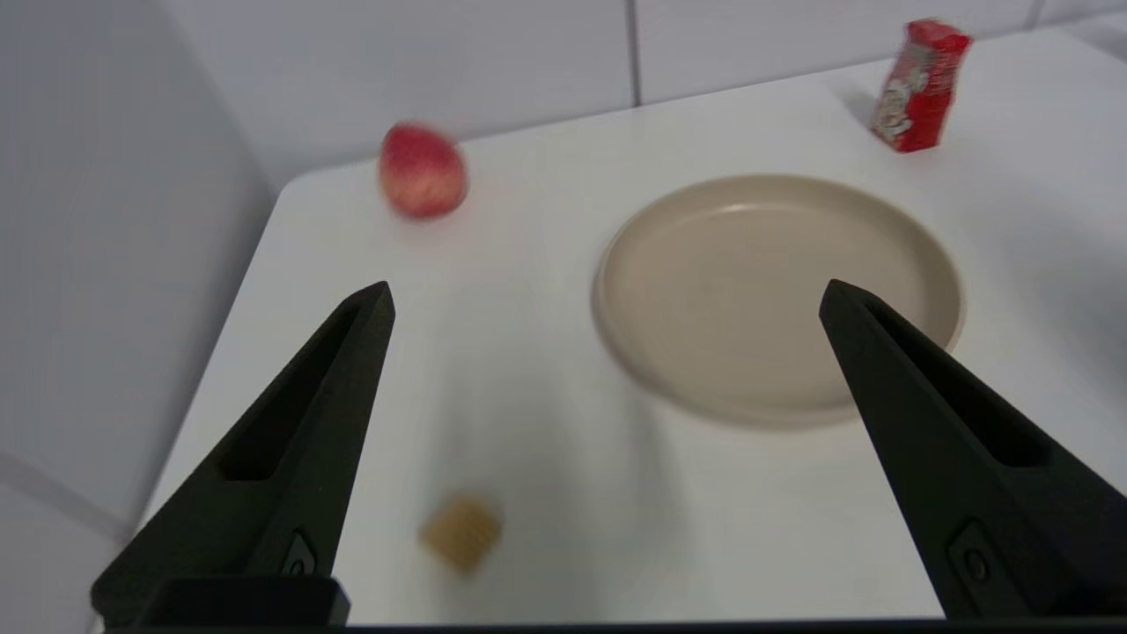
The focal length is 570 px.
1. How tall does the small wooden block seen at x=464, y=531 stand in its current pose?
Roughly 1.6 cm.
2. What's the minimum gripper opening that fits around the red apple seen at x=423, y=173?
Roughly 7.0 cm.
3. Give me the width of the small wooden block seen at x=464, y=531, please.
Roughly 3.2 cm.
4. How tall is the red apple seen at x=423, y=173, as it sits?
Roughly 6.9 cm.
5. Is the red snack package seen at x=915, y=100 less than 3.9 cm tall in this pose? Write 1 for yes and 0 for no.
0
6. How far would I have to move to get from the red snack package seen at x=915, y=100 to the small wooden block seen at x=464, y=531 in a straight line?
Roughly 44.8 cm.
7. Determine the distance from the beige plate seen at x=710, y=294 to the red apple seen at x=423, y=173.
Roughly 24.9 cm.
